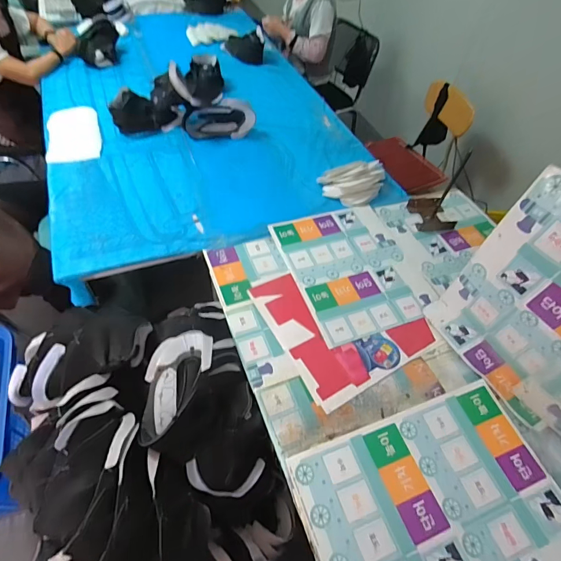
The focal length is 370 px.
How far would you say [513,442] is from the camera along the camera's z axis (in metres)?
0.850

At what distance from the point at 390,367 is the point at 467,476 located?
0.905 ft

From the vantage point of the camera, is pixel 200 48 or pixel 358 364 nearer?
pixel 358 364

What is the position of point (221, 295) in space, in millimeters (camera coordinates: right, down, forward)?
(-168, 42, 1044)

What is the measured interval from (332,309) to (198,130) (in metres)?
0.955

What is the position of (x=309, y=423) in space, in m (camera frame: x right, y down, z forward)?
(0.065, 0.325, 0.840)

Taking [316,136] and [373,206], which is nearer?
[373,206]

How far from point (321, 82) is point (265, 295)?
182.5 centimetres

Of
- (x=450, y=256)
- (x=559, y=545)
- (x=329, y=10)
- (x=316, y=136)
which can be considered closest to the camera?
(x=559, y=545)

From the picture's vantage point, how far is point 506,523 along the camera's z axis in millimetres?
749

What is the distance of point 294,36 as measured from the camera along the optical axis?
6.748 feet

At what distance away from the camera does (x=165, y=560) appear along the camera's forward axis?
854 millimetres

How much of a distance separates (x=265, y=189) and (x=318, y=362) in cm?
70.2

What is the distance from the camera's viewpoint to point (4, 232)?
4.391ft

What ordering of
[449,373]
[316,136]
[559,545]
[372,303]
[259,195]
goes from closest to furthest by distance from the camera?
[559,545] < [449,373] < [372,303] < [259,195] < [316,136]

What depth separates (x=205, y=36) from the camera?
212.1cm

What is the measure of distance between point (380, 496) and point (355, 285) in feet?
1.791

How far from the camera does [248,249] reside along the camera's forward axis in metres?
1.156

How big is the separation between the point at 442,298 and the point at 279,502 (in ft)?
2.397

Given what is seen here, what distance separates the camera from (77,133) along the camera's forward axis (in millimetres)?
1456

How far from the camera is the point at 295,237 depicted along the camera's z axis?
1.200 m

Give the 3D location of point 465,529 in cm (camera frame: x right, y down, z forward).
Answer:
(36.6, 49.4, 73.2)

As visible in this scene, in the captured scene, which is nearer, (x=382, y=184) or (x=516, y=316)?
(x=516, y=316)
